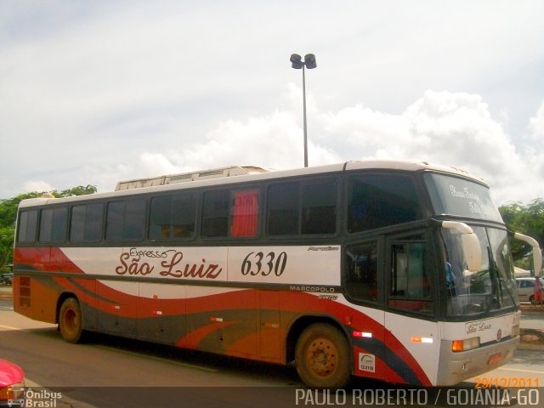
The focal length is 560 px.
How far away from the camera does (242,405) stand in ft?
25.3

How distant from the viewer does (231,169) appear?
35.6 ft

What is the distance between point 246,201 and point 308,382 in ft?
10.6

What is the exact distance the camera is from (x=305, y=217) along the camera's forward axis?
8945 millimetres

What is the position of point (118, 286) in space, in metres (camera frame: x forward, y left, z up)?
(12.21, 3.35, -1.79)

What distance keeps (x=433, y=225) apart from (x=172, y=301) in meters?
5.56

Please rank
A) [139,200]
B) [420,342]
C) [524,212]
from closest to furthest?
[420,342]
[139,200]
[524,212]

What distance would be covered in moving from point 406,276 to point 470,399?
214 centimetres

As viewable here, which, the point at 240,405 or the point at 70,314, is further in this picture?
the point at 70,314

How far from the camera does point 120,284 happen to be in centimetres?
1216

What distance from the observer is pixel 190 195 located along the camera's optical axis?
10914 millimetres

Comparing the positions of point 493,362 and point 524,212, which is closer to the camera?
point 493,362

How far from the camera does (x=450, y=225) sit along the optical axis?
7.29m

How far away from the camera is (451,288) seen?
23.9 ft

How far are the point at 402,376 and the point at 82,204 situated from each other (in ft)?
29.5

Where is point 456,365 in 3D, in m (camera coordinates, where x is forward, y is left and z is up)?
(7.14, -2.35, -2.06)

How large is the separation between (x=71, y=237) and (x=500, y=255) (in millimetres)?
9796

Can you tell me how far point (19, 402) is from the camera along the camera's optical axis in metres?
6.06

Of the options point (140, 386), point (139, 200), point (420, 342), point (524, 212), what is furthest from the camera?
point (524, 212)

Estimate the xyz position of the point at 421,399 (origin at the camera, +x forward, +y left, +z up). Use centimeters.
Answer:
(816, -217, -284)

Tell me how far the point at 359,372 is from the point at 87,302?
7.56 metres

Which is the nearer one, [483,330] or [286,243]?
[483,330]

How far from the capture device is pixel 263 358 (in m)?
9.23
